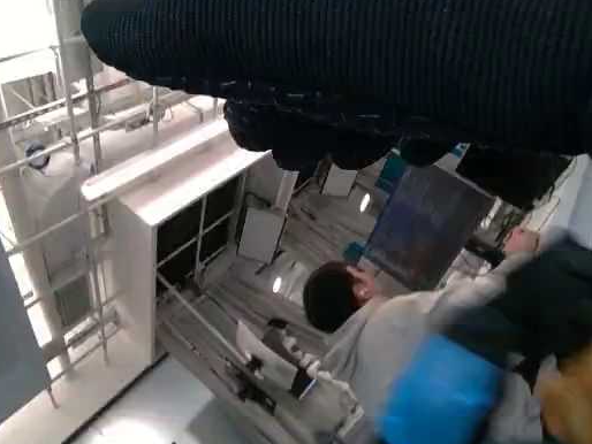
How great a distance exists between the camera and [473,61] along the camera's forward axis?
0.196 feet

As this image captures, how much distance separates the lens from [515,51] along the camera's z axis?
0.187 feet

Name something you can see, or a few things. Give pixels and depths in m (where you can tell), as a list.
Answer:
- glove (416, 41): 0.061 m
- person (358, 319)

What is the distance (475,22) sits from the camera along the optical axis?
0.058 m

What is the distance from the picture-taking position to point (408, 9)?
6.1 centimetres

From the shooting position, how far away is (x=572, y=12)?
5.3cm

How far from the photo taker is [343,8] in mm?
63
